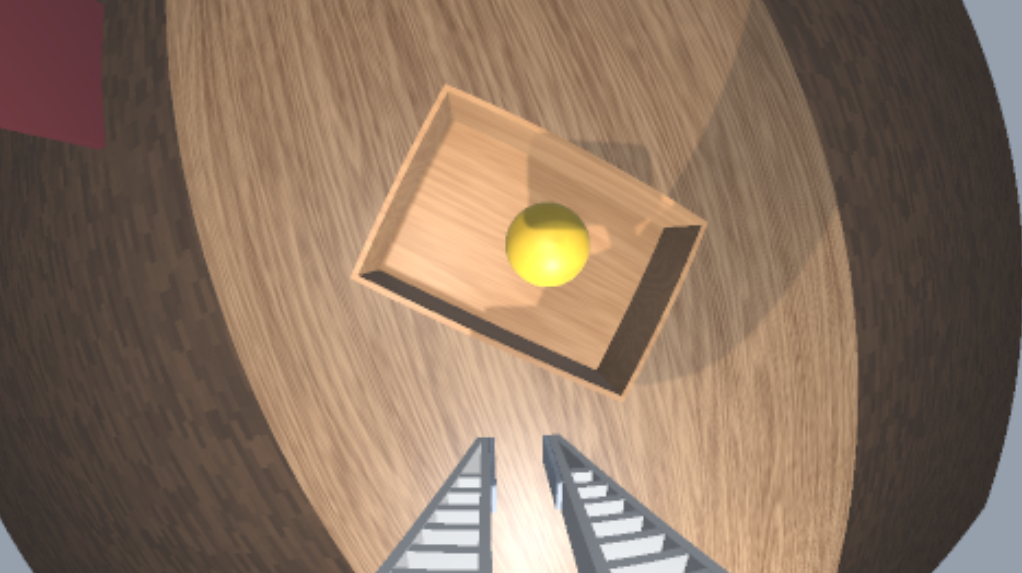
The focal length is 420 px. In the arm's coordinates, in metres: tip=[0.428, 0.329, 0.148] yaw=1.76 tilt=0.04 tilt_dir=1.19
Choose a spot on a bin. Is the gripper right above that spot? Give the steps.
Bin: pixel (473, 265)
Spot straight below the gripper: (494, 345)
Offset right in the picture ≈ -0.013 m
Offset up in the picture ≈ 0.052 m
Picture right, in the arm's axes = (cos(yaw), sin(yaw)) = (cos(1.76), sin(1.76)) = (-0.188, 0.982)
Picture up, in the arm's axes = (-sin(yaw), cos(yaw)) = (-0.982, -0.188)
Move = offset right × picture right + offset up × picture up = -0.013 × (-0.188, 0.982) + 0.052 × (-0.982, -0.188) = (-0.049, -0.023) m
Goal = tip + move = (0.428, 0.329) + (-0.049, -0.023) = (0.379, 0.306) m
Length of the move = √((-0.049)² + (-0.023)²) = 0.054 m
Lined up (within 0.02 m)? 0.054 ≥ 0.02, so no
